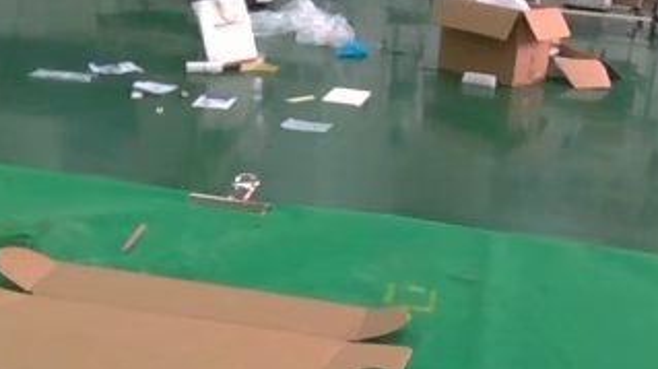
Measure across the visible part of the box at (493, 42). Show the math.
Real size ≈ 57.1 cm
Edges: (441, 35), (551, 50)
Size in the image = √((551 − 441)² + (50 − 35)²) = 111 px
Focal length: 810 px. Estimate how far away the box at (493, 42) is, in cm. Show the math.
Distance from the camera = focal length × real size / size in the image = 810 × 57.1 / 111 = 416.7 cm
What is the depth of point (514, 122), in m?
3.639
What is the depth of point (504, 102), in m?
3.857
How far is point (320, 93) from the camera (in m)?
3.709
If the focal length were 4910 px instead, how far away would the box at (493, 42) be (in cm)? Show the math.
Distance from the camera = focal length × real size / size in the image = 4910 × 57.1 / 111 = 2525.8 cm
